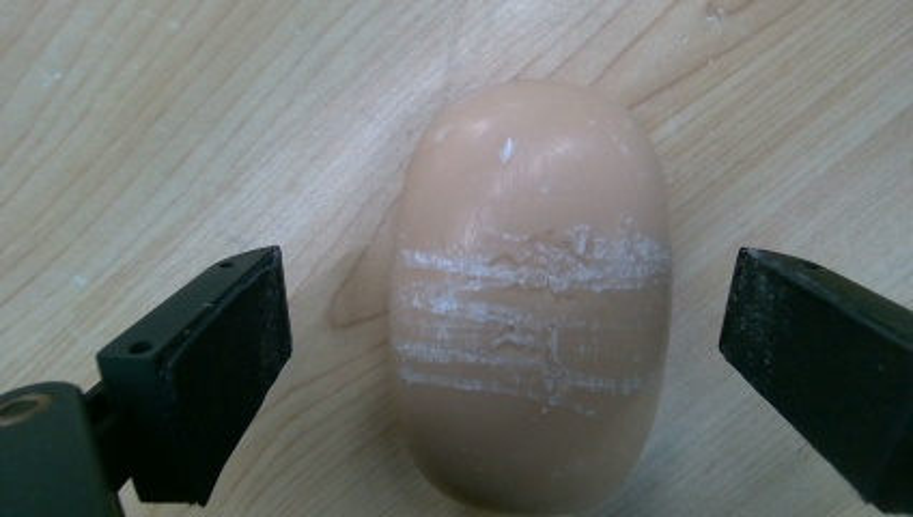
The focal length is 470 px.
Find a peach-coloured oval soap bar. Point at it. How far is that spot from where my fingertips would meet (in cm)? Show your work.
Where the fingertips would meet: at (496, 289), depth ≈ 11.4 cm
Peach-coloured oval soap bar: at (528, 313), depth ≈ 8.8 cm
Forward = object depth − fingertip depth = 8.8 − 11.4 = -2.6 cm
Right of the fingertips ≈ 0.4 cm
Down from the fingertips ≈ 0.3 cm
Distance = √(forward² + right² + down²) = √((-2.6)² + 0.4² + 0.3²) = 2.6 cm
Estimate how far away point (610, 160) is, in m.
0.089
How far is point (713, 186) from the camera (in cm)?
11.3
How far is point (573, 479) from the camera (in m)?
0.093
